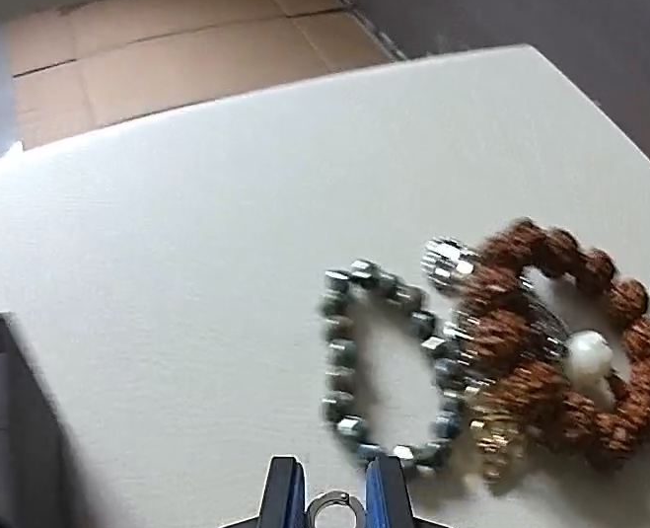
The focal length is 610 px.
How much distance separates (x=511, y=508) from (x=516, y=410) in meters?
0.032

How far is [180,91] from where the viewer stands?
97.3 cm

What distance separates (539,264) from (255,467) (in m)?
0.123

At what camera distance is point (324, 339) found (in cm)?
20.1

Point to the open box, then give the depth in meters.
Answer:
(29, 412), 0.130 meters

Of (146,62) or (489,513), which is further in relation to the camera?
(146,62)

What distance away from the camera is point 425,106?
0.283 metres

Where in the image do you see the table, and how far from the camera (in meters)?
(148, 264), 0.211 meters

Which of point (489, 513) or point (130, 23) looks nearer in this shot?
point (489, 513)

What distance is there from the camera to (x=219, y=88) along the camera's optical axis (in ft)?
3.229

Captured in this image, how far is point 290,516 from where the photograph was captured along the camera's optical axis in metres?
0.093

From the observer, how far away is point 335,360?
0.193 metres

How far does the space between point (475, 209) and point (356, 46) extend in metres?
0.945

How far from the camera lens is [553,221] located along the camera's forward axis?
9.70 inches

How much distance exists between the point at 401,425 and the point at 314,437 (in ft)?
0.092

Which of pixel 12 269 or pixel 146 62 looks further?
pixel 146 62

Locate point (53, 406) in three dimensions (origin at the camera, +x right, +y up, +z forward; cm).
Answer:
(-8.6, -4.3, 17.4)

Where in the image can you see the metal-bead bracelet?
(385, 363)

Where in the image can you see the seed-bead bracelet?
[574,342]

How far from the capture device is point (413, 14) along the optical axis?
1.005 m

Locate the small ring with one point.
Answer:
(333, 518)

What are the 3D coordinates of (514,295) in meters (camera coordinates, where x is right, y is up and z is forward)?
(0.061, -0.010, 0.189)
